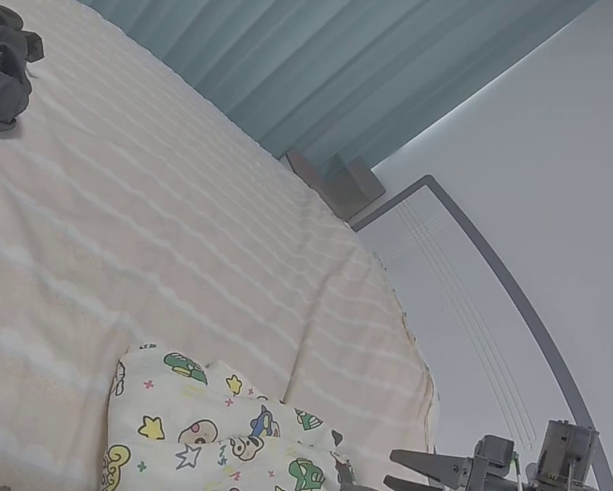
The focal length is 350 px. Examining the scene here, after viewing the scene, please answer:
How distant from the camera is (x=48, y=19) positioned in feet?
2.04

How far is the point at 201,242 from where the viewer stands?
53.2 cm

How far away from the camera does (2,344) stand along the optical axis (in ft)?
0.61

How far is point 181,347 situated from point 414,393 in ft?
2.05

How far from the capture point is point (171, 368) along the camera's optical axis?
0.27 m

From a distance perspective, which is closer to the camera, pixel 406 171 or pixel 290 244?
pixel 290 244

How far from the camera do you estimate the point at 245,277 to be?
586 mm

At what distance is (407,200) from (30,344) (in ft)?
5.23

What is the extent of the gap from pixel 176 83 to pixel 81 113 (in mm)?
640

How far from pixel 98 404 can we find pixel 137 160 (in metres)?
0.42

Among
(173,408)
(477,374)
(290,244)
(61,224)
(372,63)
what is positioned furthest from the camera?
(372,63)

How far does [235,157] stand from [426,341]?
0.84m

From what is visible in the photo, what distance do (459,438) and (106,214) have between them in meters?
1.05

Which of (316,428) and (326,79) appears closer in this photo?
(316,428)

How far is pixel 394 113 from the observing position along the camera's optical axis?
1812 millimetres

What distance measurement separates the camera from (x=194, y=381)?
0.898 feet

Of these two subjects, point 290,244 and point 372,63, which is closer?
point 290,244

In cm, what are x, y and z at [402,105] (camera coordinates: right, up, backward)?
(50.0, 68.7, -179.7)

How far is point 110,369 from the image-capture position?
25.9cm

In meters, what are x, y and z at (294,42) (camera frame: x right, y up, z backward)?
(-0.002, 0.862, -1.470)

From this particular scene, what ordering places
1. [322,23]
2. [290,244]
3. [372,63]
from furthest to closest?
1. [372,63]
2. [322,23]
3. [290,244]

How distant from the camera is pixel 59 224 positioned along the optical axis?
12.07 inches

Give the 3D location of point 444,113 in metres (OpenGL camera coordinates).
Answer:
(0.729, 0.672, -1.847)
